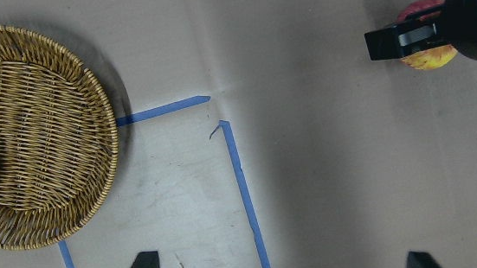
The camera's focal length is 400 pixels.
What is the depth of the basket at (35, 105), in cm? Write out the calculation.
Physical size ≈ 23.2 cm
Opposite edges: (39, 35), (39, 246)
Size in pixels = 246 − 35 = 211 px
Distance from the camera = focal length × physical size / size in pixels = 400 × 23.2 / 211 = 44.0 cm
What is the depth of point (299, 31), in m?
0.45
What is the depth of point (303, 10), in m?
0.44
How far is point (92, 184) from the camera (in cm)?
46.3
